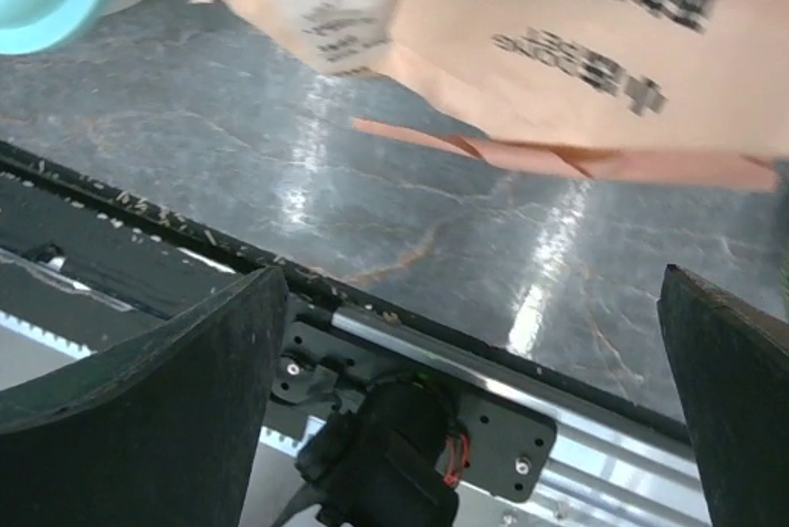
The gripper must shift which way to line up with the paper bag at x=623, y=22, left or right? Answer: To center on the paper bag at x=623, y=22, the arm must translate right.
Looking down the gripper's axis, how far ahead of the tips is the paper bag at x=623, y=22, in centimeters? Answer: Measured along the approach axis, the fingertips are short of the paper bag at x=623, y=22 by 10.7 cm.
